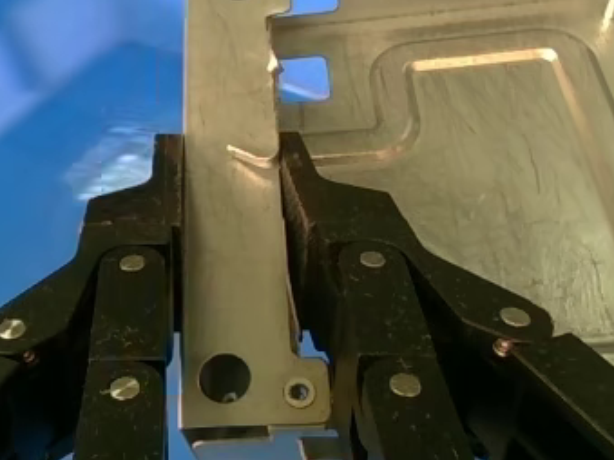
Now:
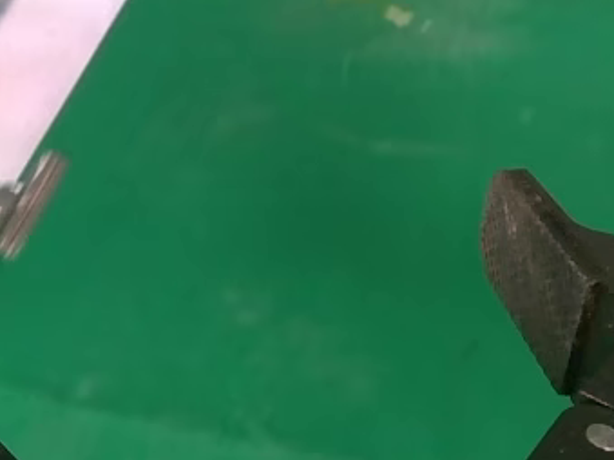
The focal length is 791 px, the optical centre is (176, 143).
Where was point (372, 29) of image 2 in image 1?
out of view
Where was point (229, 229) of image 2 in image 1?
out of view
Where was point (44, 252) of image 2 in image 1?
out of view
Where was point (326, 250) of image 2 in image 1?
out of view
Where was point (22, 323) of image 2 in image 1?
out of view
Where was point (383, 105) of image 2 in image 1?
out of view
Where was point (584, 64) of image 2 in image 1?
out of view
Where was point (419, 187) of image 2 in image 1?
out of view
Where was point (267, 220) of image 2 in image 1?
out of view
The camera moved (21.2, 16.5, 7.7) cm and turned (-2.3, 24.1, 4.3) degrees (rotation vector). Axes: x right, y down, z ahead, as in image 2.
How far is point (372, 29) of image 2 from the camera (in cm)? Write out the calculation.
Match in image 1: out of view, so can't triangulate
Depth by eye ≈ 52.3 cm
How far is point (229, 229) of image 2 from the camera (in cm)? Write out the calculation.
Match in image 1: out of view, so can't triangulate
Depth by eye ≈ 40.9 cm
